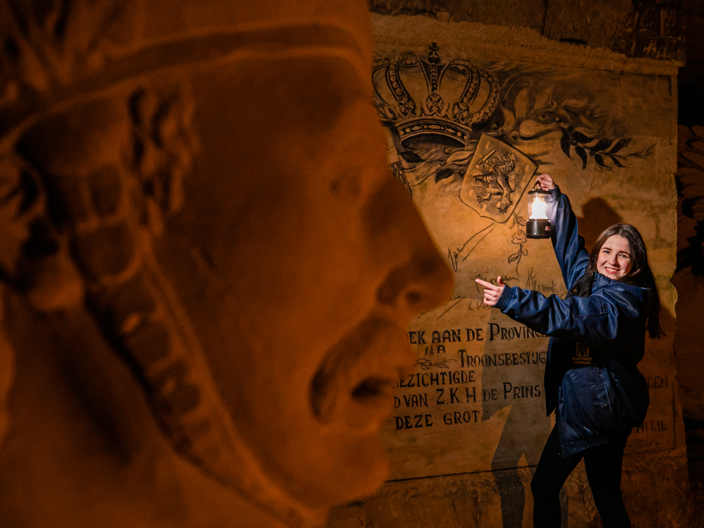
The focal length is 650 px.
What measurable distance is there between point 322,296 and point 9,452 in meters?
0.32

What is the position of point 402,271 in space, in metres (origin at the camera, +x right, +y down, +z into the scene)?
(0.06, 0.01, 0.75)

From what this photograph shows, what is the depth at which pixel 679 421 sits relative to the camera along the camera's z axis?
3.22 metres

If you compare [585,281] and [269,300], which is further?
[585,281]

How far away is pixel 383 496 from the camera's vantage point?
2.92 metres

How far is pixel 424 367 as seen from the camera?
296 cm

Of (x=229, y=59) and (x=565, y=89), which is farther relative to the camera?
(x=565, y=89)

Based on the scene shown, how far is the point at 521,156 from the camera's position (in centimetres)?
309

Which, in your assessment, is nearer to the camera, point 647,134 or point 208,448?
point 208,448

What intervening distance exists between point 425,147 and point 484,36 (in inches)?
23.0

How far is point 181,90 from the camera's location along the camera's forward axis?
0.67m

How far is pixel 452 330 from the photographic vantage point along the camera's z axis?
300 cm

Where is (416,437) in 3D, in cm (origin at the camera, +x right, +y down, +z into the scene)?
(30, 79, 293)

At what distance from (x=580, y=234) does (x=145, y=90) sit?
2.81 m

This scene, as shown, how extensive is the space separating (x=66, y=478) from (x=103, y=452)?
0.04 meters

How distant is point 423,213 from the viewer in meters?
2.97

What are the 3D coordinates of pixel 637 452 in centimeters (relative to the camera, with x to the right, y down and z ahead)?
(144, 95, 314)

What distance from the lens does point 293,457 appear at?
69 centimetres

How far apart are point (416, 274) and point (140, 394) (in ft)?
1.04

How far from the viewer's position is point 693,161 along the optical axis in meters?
4.31

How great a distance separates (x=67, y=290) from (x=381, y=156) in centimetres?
36
